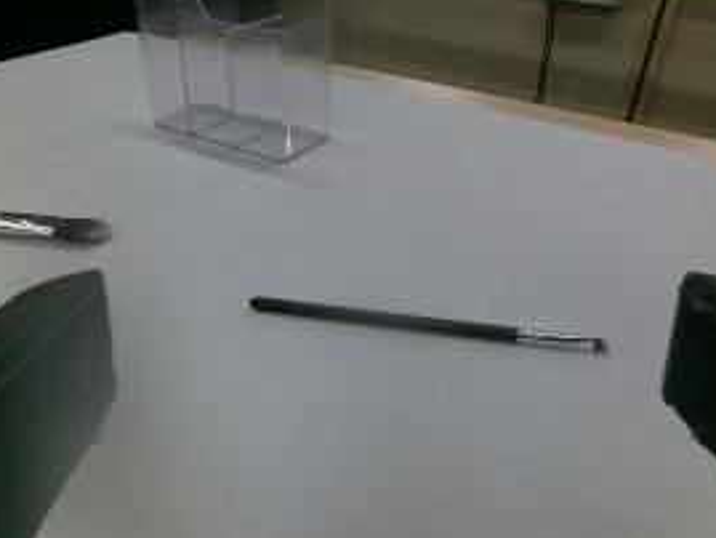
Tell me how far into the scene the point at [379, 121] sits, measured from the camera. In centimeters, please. Its depth is about 44.7 cm.
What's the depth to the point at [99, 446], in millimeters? The point at [99, 446] sits about 194 mm away.
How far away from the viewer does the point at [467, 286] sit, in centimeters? Depth: 27.5 cm.
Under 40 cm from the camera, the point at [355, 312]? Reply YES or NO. YES.
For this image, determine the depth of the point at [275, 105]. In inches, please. I'd estimate 14.1 in.
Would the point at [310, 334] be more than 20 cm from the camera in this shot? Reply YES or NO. YES.
